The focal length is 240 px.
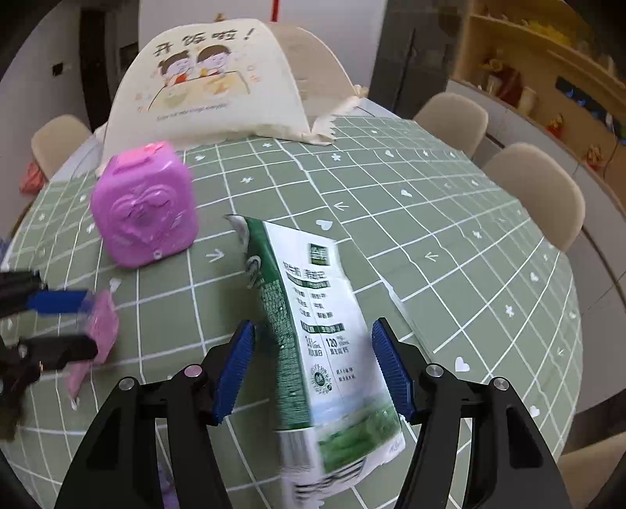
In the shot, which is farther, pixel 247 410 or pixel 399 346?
pixel 247 410

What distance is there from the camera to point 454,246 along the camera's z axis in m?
0.23

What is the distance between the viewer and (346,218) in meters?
0.23

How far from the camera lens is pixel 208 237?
0.20m

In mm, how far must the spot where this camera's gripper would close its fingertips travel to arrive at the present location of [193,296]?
96

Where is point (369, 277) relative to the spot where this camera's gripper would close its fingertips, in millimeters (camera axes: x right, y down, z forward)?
(44, -25, 60)

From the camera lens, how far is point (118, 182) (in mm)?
113

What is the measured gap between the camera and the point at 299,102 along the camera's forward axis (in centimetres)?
31.0

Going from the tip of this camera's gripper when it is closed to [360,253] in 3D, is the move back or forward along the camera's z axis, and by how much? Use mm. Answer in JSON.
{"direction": "forward", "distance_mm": 75}

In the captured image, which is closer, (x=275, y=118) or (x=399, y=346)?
(x=399, y=346)

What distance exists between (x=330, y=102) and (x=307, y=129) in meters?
0.24

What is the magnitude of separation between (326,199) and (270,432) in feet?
0.70

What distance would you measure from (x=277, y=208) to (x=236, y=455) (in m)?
0.21

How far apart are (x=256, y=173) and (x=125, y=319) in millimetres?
208

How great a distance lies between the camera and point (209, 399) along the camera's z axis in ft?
0.21

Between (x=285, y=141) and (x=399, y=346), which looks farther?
(x=285, y=141)

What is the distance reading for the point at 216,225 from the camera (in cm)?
20.7

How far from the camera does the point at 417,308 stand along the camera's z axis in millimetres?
176

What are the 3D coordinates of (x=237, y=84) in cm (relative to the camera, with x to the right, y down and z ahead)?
(-11.5, -26.9, 27.8)

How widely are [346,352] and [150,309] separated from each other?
0.14 metres

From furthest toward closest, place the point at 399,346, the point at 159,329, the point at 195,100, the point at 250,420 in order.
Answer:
1. the point at 195,100
2. the point at 159,329
3. the point at 250,420
4. the point at 399,346

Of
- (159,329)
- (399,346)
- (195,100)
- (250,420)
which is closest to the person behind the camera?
(399,346)

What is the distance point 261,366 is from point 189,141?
13.17 inches

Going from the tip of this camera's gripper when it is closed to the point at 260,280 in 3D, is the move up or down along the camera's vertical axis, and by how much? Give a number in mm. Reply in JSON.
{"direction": "up", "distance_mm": 28}

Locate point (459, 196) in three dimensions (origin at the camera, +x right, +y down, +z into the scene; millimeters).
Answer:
(214, -98, 300)

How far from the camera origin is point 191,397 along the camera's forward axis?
0.06 meters

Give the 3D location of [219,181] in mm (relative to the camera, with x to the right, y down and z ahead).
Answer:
(-107, -93, 249)
